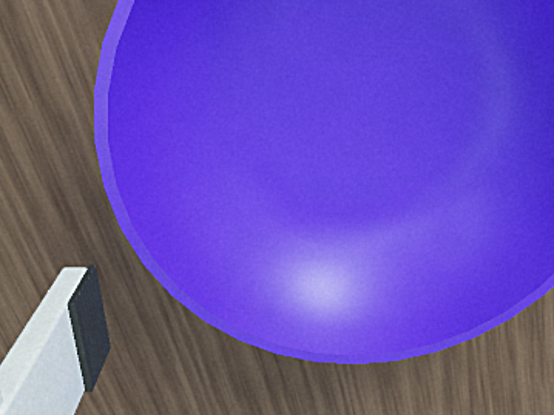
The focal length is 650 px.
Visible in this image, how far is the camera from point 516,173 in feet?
0.594

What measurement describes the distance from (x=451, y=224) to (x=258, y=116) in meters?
0.065

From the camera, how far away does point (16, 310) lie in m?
0.210

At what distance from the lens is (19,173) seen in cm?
18.9

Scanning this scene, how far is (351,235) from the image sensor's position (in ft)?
0.640

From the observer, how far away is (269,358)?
0.222m

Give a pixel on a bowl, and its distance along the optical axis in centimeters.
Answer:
(371,133), 18.3 centimeters

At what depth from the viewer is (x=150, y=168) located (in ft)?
0.544

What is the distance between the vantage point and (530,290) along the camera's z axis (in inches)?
6.87

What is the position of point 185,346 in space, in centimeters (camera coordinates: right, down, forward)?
(-3.1, 4.7, 21.8)

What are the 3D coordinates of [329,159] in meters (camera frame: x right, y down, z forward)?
(0.015, -0.014, 0.186)

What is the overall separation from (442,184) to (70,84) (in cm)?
10.9

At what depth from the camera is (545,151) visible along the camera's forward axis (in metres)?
0.175
